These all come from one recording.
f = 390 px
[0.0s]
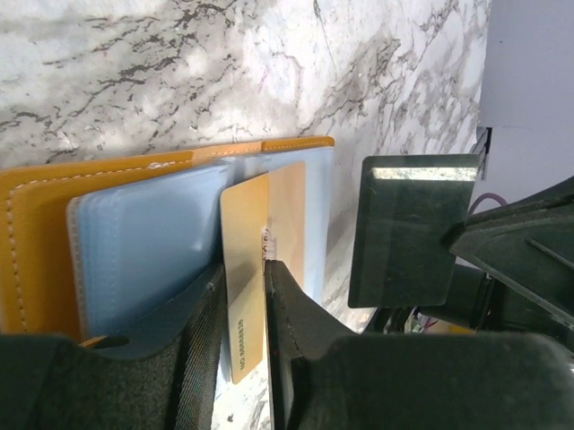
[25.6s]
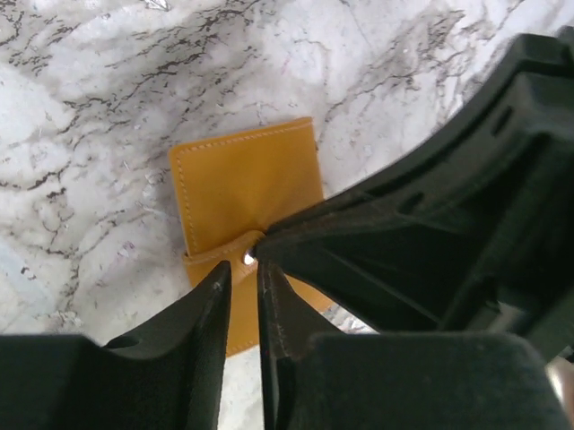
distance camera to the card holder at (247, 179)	17.1 cm
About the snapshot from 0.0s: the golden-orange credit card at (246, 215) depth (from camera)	14.0 cm
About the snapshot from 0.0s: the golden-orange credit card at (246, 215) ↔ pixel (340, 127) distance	10.1 cm
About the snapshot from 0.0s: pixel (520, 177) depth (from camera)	60.9 cm
